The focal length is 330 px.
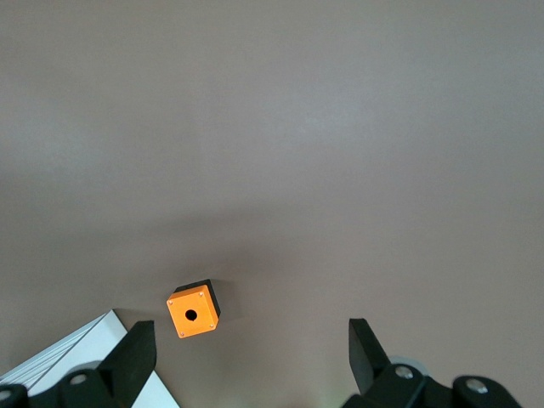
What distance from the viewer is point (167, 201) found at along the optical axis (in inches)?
25.02

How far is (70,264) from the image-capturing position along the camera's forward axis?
0.659 m

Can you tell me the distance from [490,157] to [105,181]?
2.399ft

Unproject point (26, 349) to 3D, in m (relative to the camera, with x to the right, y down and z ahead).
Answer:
(-0.522, 0.305, 0.688)

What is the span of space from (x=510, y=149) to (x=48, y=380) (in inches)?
33.35

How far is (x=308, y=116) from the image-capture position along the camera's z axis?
605 millimetres

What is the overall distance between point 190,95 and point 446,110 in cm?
47.0

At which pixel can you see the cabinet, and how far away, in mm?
(76, 354), 524 mm

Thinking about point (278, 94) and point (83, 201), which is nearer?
point (278, 94)

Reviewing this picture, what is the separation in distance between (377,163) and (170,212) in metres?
0.408

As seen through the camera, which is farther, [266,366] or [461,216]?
[266,366]

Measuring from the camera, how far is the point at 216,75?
59.6 centimetres

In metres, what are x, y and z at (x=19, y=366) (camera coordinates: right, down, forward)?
(-0.528, 0.335, 0.677)

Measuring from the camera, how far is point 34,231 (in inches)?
25.55

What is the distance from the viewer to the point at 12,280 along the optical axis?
2.185 ft

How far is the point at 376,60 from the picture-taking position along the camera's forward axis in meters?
0.587

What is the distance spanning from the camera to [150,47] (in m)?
0.590

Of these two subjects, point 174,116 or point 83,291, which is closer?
point 174,116
